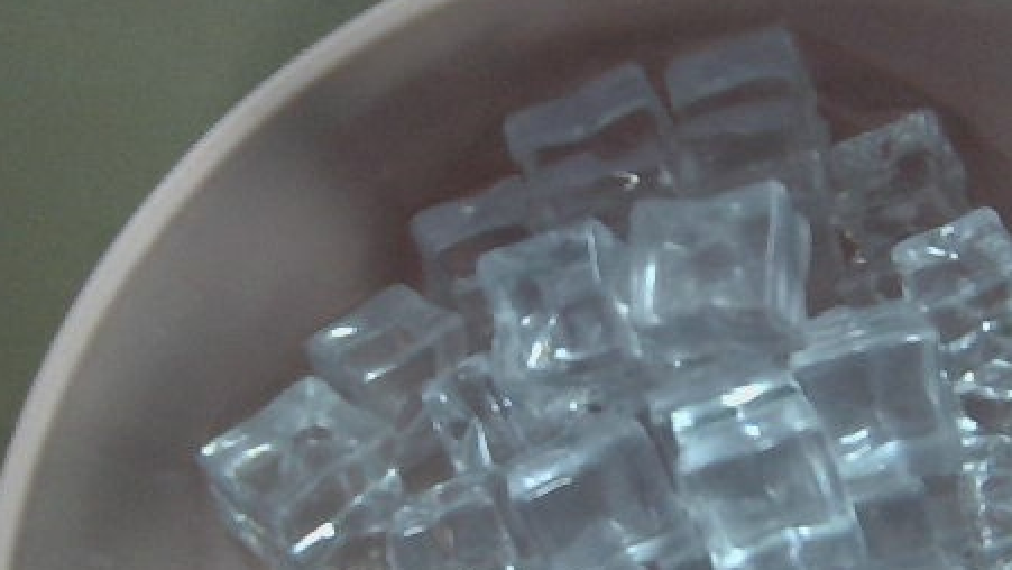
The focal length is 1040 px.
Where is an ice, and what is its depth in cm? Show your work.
Position in the image: (719, 263)
Edges: (632, 279), (806, 262)
Size in the image = √((806 − 632)² + (279 − 262)²) = 175 px
True size ≈ 2.8 cm
Distance = focal length × true size / size in the image = 1040 × 2.8 / 175 = 16.6 cm
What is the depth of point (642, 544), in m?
0.168
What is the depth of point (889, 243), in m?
0.169
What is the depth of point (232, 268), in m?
0.143
